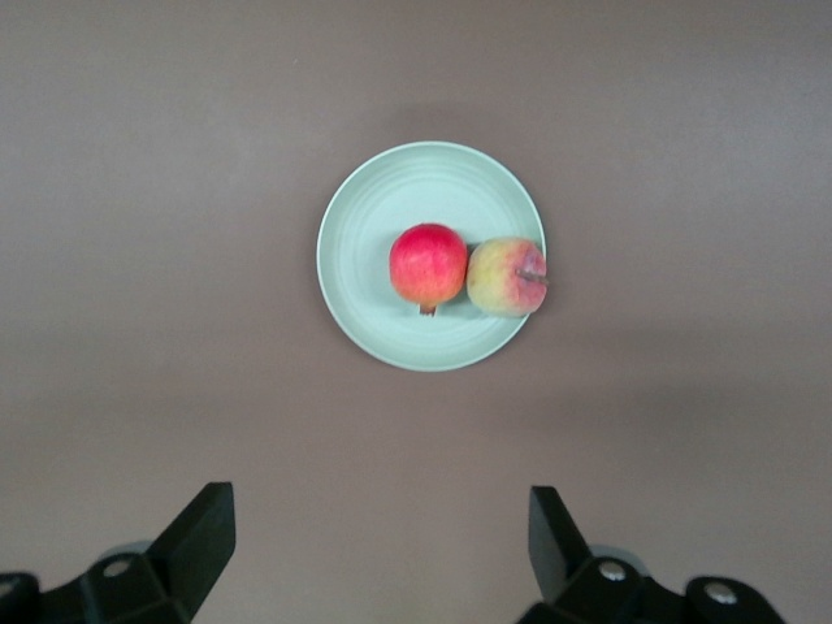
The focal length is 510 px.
Question: What lateral correction lines the TCP up with the pomegranate at column 429, row 256?
Answer: Just about 2.3 cm to the right.

Question: Straight-line distance, gripper fingertips to the plate at column 451, row 185?
Answer: Around 38.7 cm, I'd say.

Question: If we only count the gripper's forward direction, how far is the pomegranate at column 429, row 256 from the fingertips?
Answer: 30.0 cm.

